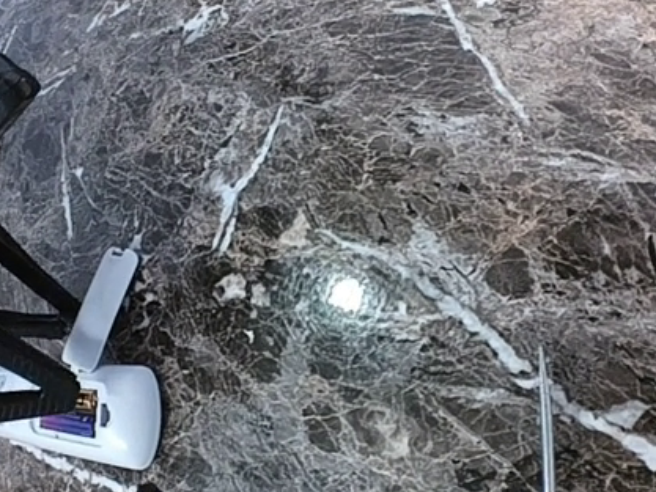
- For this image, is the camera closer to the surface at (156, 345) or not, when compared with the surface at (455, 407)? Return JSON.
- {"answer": false}
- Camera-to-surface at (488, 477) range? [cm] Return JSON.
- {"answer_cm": 15.6}
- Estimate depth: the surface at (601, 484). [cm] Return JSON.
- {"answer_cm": 13.9}
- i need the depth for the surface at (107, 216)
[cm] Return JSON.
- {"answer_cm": 26.9}
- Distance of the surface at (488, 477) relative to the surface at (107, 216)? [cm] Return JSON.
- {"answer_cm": 22.2}
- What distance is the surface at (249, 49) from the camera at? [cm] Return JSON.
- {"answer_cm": 25.5}
